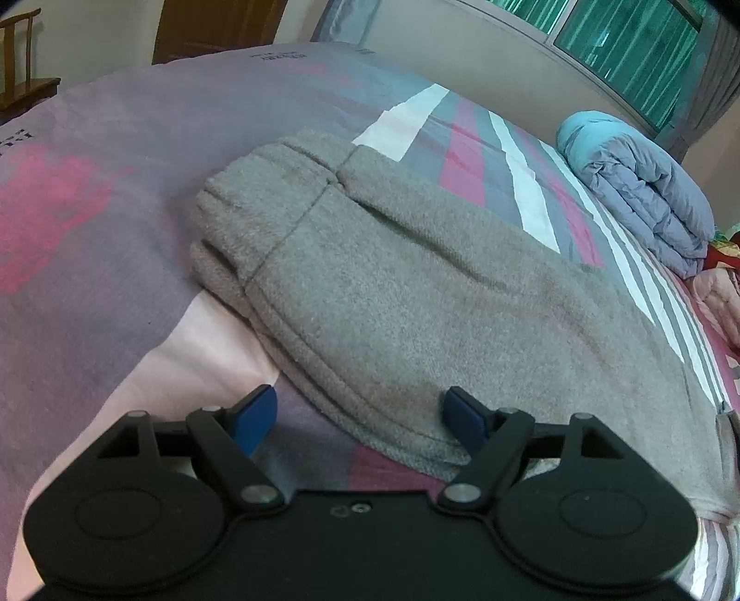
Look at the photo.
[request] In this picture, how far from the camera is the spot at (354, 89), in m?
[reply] About 0.443 meters
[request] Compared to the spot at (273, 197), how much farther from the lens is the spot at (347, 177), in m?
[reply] About 0.029 meters
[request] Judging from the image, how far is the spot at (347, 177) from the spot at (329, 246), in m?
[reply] About 0.052 meters
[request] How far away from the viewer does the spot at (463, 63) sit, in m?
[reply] About 1.207 meters
